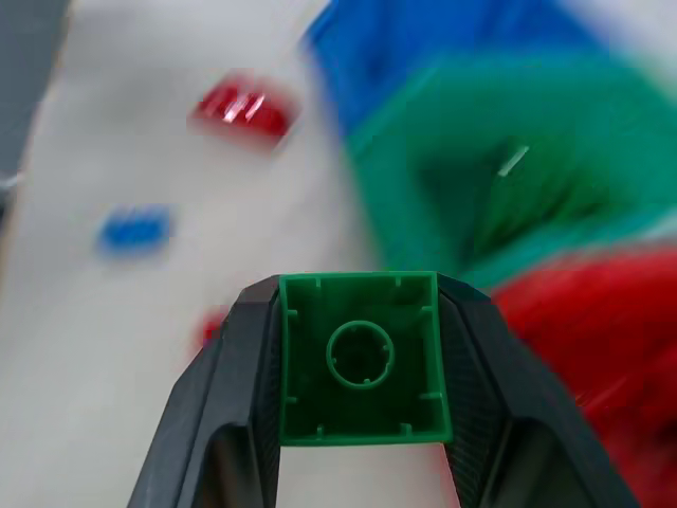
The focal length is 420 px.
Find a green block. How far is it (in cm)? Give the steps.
Pixel: (363, 373)
Edges: (363, 273), (366, 444)
Span in pixels = √((366 - 363)² + (444 - 273)²) = 171 px
Actual span ≈ 3.2 cm
Distance from the camera = focal length · actual span / span in pixels = 420 · 3.2 / 171 = 7.9 cm
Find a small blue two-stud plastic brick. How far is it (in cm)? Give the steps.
Pixel: (140, 230)
Edges: (101, 233), (173, 228)
Span in pixels = √((173 - 101)² + (233 - 228)²) = 72 px
Actual span ≈ 3.6 cm
Distance from the camera = focal length · actual span / span in pixels = 420 · 3.6 / 72 = 21.0 cm
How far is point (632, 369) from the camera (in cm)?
14.6
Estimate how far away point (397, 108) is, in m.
0.202
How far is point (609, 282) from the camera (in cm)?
12.4
